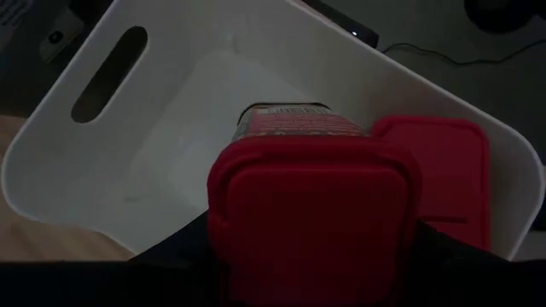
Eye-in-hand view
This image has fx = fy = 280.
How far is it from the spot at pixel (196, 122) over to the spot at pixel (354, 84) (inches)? 4.3
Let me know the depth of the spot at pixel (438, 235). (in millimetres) 69
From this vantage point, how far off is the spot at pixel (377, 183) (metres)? 0.061
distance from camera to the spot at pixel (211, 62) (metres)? 0.194
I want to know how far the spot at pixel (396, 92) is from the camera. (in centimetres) 13.0
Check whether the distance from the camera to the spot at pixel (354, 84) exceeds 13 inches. No.
